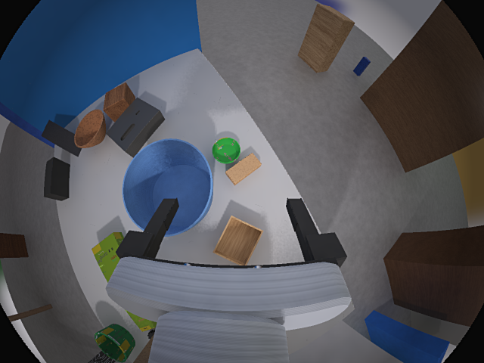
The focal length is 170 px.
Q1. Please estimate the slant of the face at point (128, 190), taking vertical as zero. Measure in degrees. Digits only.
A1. 4

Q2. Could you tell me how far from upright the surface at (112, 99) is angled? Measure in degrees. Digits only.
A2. 89

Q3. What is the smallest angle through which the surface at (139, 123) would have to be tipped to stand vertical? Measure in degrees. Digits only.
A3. 90

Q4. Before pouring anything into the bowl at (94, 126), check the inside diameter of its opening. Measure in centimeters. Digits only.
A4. 9

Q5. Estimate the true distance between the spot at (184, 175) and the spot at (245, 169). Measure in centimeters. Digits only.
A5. 11

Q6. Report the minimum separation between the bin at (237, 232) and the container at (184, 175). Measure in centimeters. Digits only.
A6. 4

